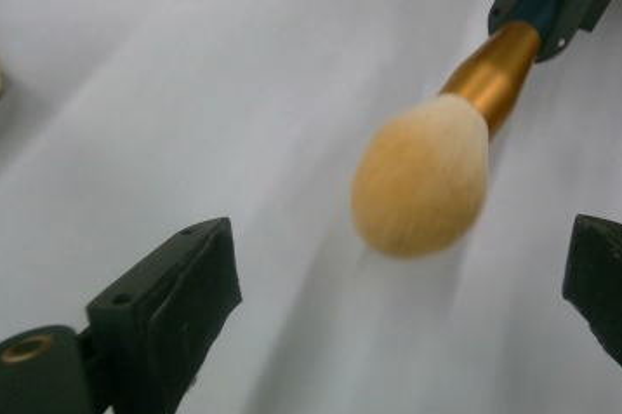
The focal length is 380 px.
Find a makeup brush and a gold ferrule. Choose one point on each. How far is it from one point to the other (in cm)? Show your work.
Makeup brush: pixel (417, 193), depth ~ 11.9 cm
Gold ferrule: pixel (487, 80), depth ~ 13.0 cm
Gap across the image ~ 4.7 cm
Depth gap = 13.0 - 11.9 = 1.1 cm
Distance = sqrt(gap across the image**2 + depth gap**2) = sqrt(4.7**2 + 1.1**2) = 4.8 cm
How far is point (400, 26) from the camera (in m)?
0.223
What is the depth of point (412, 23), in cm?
22.5
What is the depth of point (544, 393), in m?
0.155
